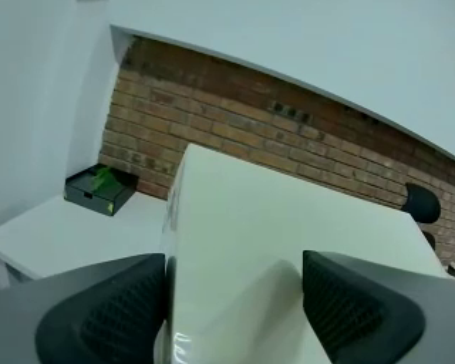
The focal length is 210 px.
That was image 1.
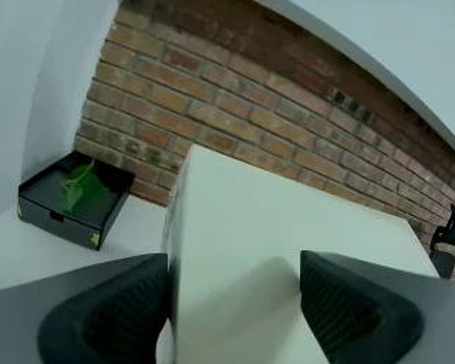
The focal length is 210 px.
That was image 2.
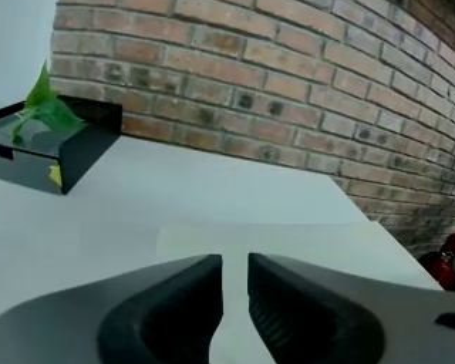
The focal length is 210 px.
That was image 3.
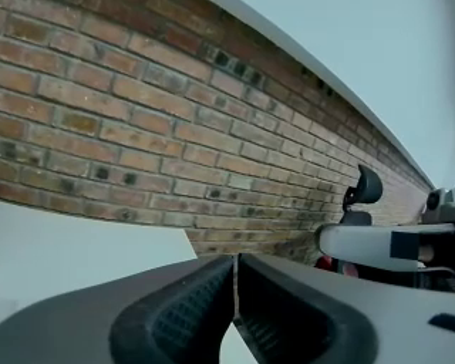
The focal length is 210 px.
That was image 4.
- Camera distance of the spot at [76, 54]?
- Depth: 42.9 centimetres.
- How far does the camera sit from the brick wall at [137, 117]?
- Approximately 57.6 centimetres.
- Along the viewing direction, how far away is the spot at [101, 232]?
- About 59.8 centimetres from the camera.
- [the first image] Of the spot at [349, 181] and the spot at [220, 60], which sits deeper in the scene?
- The spot at [349, 181], by depth.
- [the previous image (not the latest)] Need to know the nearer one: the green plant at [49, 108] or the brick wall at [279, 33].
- I'd say the green plant.
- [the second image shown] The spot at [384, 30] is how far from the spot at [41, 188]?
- About 100.5 centimetres, straight-line.
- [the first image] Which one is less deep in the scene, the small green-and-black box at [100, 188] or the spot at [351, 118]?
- Pretty sure it's the small green-and-black box at [100, 188].
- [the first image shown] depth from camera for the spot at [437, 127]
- About 80.9 centimetres.
